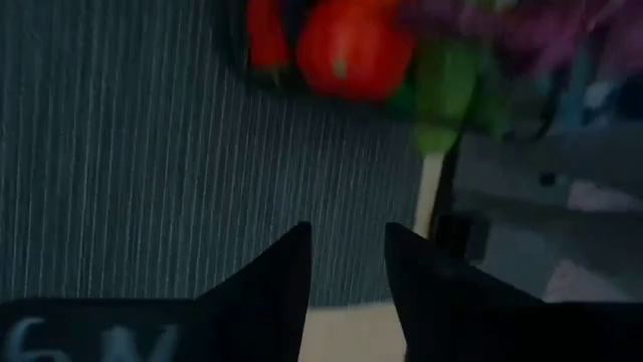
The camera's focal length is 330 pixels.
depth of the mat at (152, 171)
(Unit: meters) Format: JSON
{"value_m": 0.236}
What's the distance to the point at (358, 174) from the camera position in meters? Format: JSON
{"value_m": 0.306}
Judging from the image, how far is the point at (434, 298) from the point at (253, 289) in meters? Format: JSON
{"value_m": 0.040}
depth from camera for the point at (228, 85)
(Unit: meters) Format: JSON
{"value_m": 0.252}
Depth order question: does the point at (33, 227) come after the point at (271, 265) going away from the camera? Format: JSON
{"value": true}
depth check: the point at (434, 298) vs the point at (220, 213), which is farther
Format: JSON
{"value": "point at (220, 213)"}
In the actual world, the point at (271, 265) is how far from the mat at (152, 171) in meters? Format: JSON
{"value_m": 0.201}
